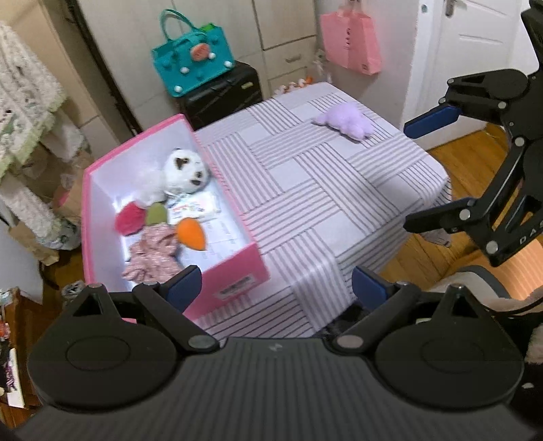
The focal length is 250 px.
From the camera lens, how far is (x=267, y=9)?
0.93 m

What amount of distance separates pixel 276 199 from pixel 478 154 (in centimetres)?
154.8

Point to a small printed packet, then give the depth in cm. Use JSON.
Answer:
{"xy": [195, 208], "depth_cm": 37.7}

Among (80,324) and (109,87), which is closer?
(80,324)

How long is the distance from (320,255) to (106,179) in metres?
0.39

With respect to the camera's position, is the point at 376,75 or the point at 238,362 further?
the point at 376,75

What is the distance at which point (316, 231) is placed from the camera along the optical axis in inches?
14.08

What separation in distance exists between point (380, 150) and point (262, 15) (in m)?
0.99

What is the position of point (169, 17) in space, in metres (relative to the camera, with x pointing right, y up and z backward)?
(-0.431, 0.789, -0.750)

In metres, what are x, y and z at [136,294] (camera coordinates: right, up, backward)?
(-0.055, -0.034, -0.087)

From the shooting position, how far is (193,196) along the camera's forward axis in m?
0.40

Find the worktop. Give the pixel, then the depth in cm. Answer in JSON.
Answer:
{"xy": [305, 190], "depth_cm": 40.1}

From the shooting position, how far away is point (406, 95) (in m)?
0.87

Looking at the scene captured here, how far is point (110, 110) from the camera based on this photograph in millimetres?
1057

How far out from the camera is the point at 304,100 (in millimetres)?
545

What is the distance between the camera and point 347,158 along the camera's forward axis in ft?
1.40

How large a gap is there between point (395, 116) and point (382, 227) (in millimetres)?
890

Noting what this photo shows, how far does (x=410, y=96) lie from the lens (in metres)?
0.88

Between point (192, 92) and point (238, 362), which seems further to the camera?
point (192, 92)
